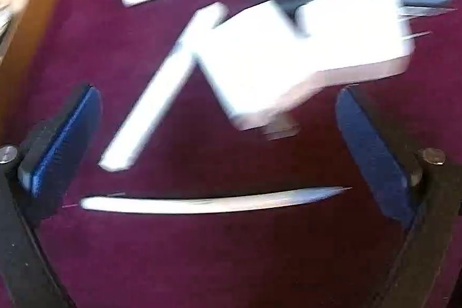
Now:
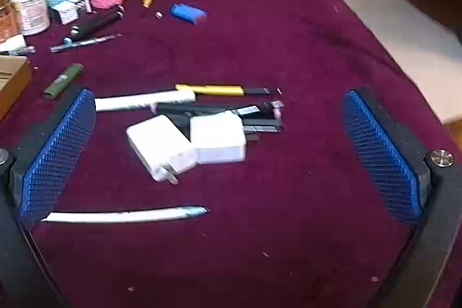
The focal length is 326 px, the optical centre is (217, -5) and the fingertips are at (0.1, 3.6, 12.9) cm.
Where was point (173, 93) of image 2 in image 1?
out of view
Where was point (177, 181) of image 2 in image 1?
[295, 128]
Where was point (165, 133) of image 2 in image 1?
[273, 45]
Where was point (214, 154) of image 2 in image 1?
[356, 74]
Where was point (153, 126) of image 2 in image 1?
[252, 30]
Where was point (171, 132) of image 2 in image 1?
[282, 35]
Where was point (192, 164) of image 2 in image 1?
[315, 90]
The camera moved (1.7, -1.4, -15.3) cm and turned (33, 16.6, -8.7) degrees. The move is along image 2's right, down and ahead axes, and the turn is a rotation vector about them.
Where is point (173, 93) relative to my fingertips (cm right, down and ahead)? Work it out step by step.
Same point in image 1: out of view, so can't triangulate
Depth by eye ≈ 37.4 cm
Right of the camera ≈ -5.3 cm
Down from the camera ≈ 11.7 cm
From the fingertips = (right, down, depth) - fingertips = (-5.3, 11.7, 37.4) - (0.1, 3.6, 12.9) = (-5.4, 8.1, 24.5) cm
If I closed now, would that point be between the fingertips? no
